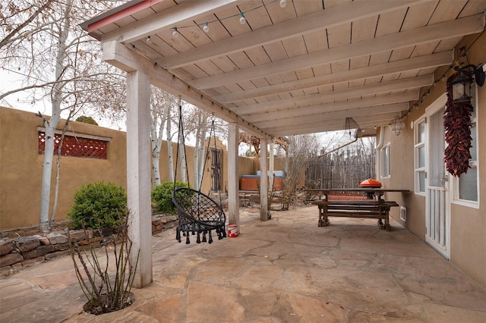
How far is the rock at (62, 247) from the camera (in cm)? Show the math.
Edges: (54, 248), (69, 245)
True size: about 20.1 cm
Apparent size = sqrt((69 - 54)^2 + (248 - 245)^2) = 15 px
Focal length: about 260 px
Distance = focal length * true size / apparent size = 260 * 20.1 / 15 = 348.4 cm
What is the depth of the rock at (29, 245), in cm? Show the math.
Edges: (16, 246), (39, 240)
True size: about 29.2 cm
Apparent size = sqrt((39 - 16)^2 + (246 - 240)^2) = 24 px
Distance = focal length * true size / apparent size = 260 * 29.2 / 24 = 316.3 cm
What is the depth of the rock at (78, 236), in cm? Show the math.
Edges: (69, 235), (85, 235)
True size: about 22.0 cm
Apparent size = 85 - 69 = 16 px
Distance = focal length * true size / apparent size = 260 * 22.0 / 16 = 357.5 cm
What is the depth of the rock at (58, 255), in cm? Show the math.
Edges: (44, 258), (69, 251)
True size: about 34.3 cm
Apparent size = sqrt((69 - 44)^2 + (258 - 251)^2) = 26 px
Distance = focal length * true size / apparent size = 260 * 34.3 / 26 = 343.0 cm
